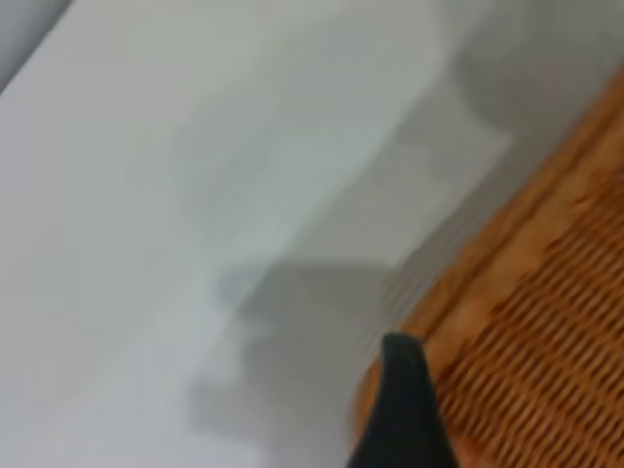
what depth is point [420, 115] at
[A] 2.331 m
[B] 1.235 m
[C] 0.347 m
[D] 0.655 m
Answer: [C] 0.347 m
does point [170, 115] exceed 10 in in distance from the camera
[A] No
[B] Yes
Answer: [B] Yes
